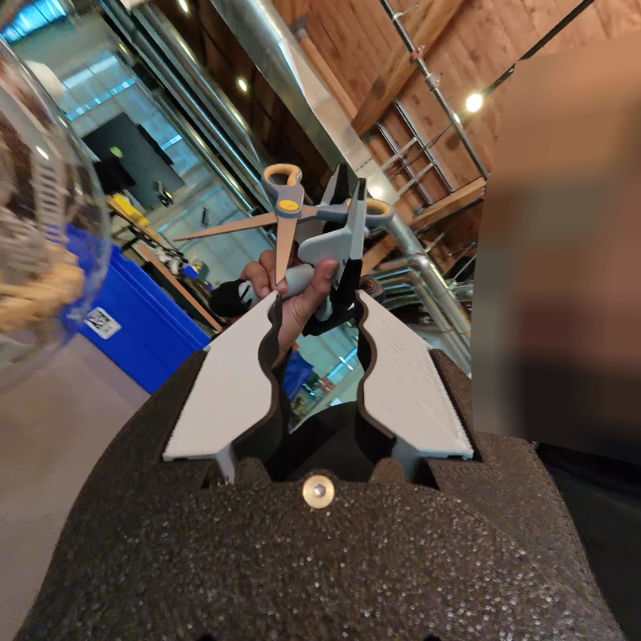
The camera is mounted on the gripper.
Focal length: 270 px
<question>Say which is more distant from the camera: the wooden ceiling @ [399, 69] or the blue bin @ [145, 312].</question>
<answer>The wooden ceiling.</answer>
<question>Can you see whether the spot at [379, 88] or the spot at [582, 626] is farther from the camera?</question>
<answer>The spot at [379, 88].</answer>
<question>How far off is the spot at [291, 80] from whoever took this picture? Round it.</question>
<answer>About 95 in.</answer>
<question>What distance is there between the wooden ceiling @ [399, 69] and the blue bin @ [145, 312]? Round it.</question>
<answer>About 108 in.</answer>
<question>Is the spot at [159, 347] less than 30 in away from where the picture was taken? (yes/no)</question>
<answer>Yes.</answer>
